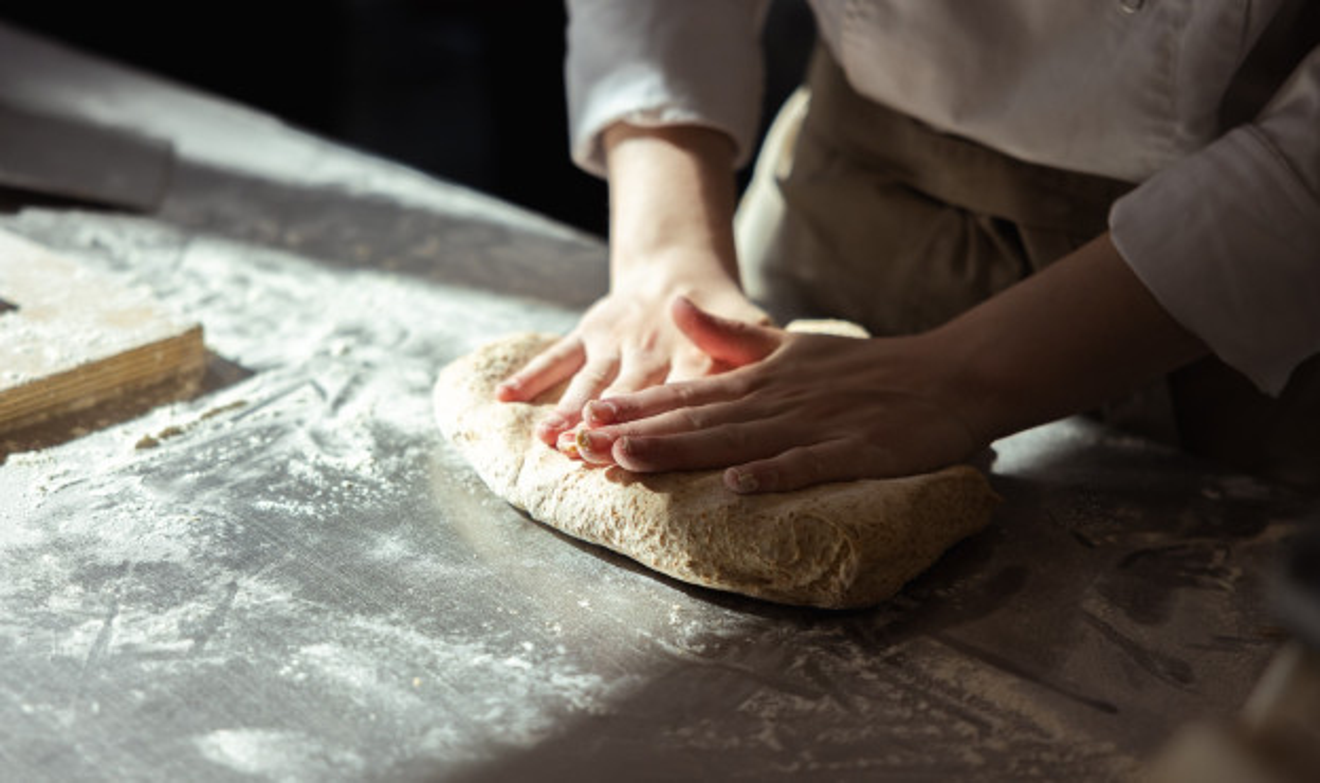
Relative to the camera, the spot at (557, 265) is deeper than the dough at (701, 508) by 0.37 metres.
Relative to the camera, the spot at (301, 312) is deeper than the spot at (1043, 563) by 0.24 metres.
From where the picture was taken, the spot at (102, 574) is about 0.91 metres away.
